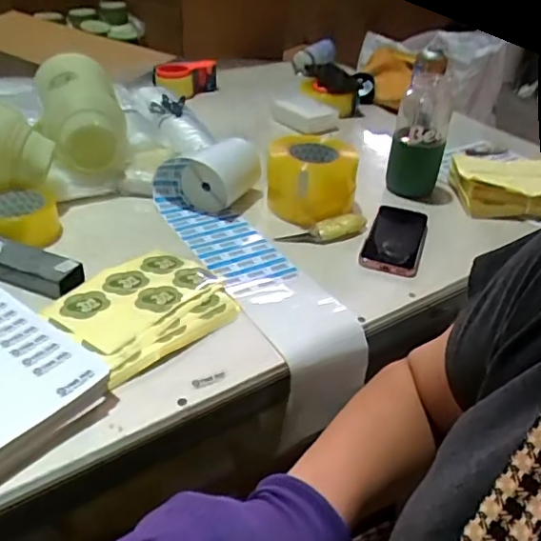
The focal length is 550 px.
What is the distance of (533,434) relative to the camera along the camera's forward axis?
9.61 inches

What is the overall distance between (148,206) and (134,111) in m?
0.244

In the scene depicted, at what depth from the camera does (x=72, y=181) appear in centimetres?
83.5

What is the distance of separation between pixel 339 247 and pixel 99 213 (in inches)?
14.23

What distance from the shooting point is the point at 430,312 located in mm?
724

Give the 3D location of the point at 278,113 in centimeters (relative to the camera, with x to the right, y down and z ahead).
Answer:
(1.6, -30.9, 108.7)

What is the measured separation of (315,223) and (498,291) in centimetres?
46.7

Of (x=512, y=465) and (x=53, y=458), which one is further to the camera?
(x=53, y=458)

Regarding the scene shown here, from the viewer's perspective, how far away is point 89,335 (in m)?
0.579

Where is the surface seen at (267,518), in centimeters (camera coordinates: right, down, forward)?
(-0.2, 14.1, 31.3)

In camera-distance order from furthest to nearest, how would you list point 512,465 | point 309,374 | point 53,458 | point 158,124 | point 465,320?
1. point 158,124
2. point 309,374
3. point 53,458
4. point 465,320
5. point 512,465

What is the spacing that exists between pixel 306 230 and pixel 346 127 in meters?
0.414

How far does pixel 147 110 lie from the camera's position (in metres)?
1.007

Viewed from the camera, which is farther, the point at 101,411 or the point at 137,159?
the point at 137,159

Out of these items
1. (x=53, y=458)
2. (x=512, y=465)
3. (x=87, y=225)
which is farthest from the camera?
(x=87, y=225)

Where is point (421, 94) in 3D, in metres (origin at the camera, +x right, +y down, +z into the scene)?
(0.233, -0.271, 0.850)

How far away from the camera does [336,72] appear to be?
126.2 cm

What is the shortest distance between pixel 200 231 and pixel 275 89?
0.702m

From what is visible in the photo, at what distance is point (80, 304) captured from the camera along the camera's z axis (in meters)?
0.629

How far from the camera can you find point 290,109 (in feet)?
3.576

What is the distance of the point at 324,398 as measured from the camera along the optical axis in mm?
655

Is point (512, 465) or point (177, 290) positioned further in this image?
point (177, 290)

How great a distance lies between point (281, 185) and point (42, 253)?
34.7 cm
